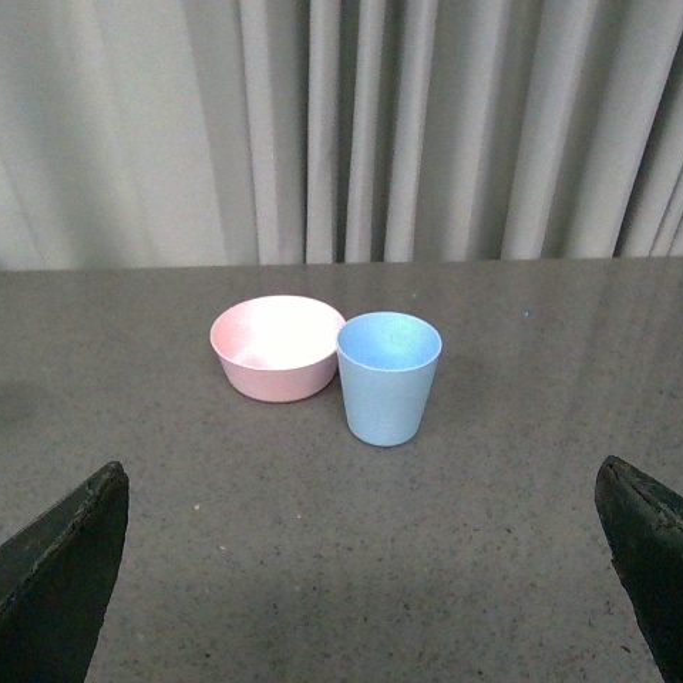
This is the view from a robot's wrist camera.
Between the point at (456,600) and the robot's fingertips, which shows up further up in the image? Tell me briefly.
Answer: In the image, the robot's fingertips appear further up.
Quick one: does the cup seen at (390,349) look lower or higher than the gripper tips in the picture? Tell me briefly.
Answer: In the picture, the cup seen at (390,349) appears higher than the gripper tips.
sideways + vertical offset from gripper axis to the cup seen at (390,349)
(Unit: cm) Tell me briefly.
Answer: You'd move 5.3 cm right and 16.0 cm down.
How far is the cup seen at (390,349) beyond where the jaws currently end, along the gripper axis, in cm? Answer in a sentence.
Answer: The along-axis distance from the fingertips to the cup seen at (390,349) works out to 31.9 cm.
